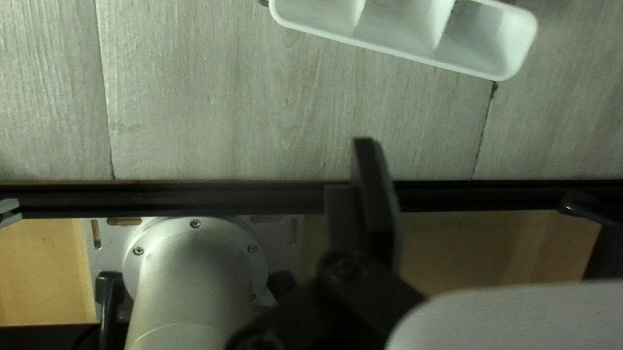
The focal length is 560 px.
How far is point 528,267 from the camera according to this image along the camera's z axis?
0.572 m

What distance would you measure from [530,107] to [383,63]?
0.445ft

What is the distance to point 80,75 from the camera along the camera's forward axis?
16.43 inches

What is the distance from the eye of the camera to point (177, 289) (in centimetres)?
41.5

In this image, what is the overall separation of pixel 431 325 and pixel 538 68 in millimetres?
425

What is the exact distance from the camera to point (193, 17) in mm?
404

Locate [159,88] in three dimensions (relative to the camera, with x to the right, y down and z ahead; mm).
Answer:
(-115, -66, 429)

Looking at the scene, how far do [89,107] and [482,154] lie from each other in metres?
0.325

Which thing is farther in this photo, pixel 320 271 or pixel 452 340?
pixel 320 271

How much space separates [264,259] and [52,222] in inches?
7.25

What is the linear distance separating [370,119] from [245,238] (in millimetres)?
147

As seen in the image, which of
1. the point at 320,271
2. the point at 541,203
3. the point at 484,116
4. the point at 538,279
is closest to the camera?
the point at 320,271

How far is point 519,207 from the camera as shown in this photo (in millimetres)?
509

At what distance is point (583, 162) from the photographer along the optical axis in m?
0.511

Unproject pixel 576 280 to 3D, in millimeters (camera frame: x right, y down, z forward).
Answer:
(273, 109, 590)

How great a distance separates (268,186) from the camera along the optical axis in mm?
484

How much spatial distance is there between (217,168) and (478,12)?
235 millimetres

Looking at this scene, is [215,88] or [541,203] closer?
[215,88]

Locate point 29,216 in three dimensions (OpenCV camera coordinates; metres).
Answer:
(-0.223, 0.032, 0.451)

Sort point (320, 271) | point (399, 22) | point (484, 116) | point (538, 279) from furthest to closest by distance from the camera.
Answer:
point (538, 279) → point (484, 116) → point (399, 22) → point (320, 271)

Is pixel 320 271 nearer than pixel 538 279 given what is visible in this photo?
Yes

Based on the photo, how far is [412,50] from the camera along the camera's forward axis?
33.3 cm

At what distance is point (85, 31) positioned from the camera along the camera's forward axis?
40.1cm
